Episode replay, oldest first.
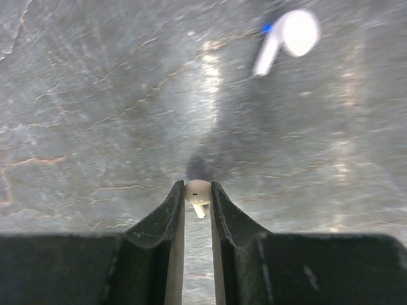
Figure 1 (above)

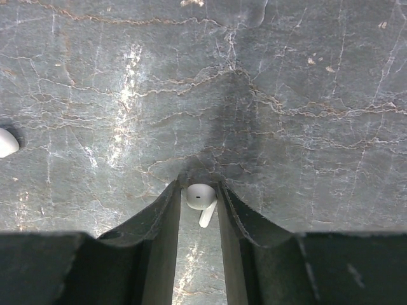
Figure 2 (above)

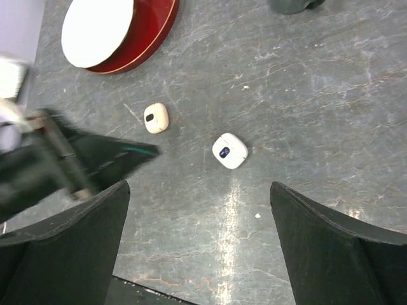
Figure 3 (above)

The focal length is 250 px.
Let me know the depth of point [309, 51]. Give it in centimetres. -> Around 36.8 cm.
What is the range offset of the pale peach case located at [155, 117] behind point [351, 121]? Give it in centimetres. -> Around 10.7 cm.
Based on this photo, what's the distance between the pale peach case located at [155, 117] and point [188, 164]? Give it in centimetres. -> Around 10.1 cm.
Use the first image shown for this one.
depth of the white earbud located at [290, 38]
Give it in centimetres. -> Around 10.1 cm.
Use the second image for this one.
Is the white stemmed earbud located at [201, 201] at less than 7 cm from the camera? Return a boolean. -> False
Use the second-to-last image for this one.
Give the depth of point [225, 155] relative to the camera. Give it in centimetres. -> Around 14.5 cm.
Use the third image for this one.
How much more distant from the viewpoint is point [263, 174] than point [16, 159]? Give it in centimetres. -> Around 13.4 cm.
